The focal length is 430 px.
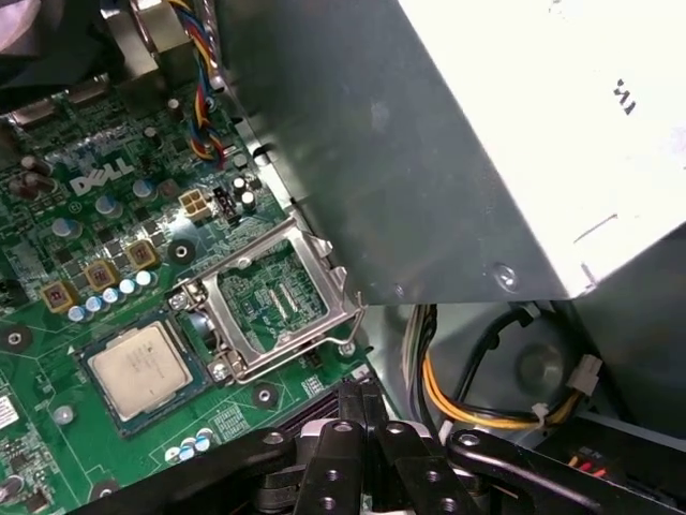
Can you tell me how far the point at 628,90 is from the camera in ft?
0.240

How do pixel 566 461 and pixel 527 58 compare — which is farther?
pixel 566 461

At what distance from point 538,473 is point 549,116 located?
0.074 m

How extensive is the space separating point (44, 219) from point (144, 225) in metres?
0.041

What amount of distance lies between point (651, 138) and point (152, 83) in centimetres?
17.9

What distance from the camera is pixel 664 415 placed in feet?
0.680

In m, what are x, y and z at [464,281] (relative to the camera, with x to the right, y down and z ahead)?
(0.028, 0.004, 0.096)

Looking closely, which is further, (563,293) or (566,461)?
(566,461)

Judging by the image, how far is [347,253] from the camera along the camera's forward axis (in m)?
0.178

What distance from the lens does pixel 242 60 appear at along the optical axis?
0.166 m

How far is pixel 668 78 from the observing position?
0.246 feet

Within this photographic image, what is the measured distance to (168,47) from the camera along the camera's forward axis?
172 mm

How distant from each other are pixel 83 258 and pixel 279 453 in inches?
5.40

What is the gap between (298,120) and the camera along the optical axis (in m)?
0.143

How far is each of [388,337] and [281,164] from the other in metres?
0.100

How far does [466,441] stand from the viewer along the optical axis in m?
0.107

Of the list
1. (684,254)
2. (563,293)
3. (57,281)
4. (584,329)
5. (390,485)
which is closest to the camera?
(563,293)

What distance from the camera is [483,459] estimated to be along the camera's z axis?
9.9 cm

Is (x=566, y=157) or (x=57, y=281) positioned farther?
(x=57, y=281)

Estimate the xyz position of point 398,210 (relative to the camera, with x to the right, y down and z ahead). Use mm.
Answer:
(15, -14, 109)

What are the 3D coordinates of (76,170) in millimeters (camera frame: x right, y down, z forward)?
(-117, -42, 187)

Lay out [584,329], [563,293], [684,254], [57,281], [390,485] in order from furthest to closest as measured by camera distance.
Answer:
[584,329], [57,281], [684,254], [390,485], [563,293]

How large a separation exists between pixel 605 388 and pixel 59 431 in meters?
0.266
